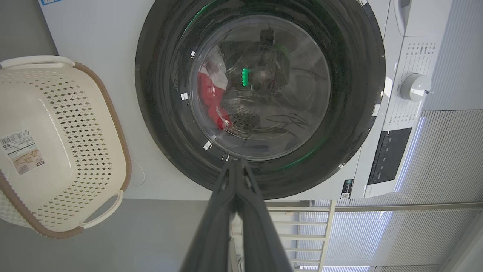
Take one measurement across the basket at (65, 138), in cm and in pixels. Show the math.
Real size ≈ 30.0 cm
Edge pixels: (65, 57), (65, 237)
Apparent size = 237 − 57 = 180 px
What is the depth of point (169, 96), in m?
0.370
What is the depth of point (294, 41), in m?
0.357
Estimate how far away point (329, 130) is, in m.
0.374
